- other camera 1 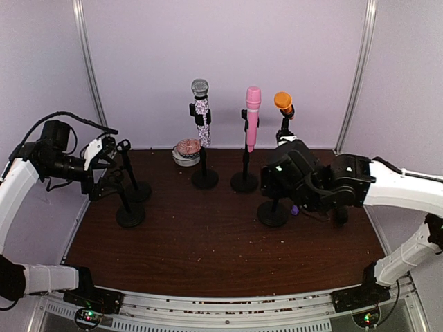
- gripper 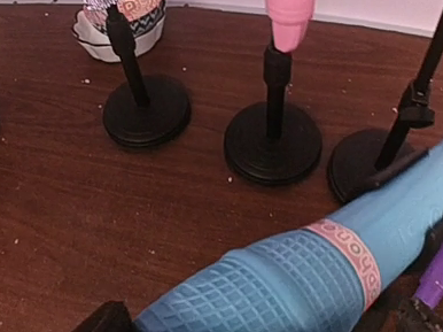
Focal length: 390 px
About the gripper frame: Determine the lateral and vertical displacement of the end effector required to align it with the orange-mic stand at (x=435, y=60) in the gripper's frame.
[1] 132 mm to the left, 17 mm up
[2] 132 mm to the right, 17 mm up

[2]

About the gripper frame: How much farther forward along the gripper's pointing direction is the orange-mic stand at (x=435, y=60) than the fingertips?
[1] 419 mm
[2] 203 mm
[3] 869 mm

[2]

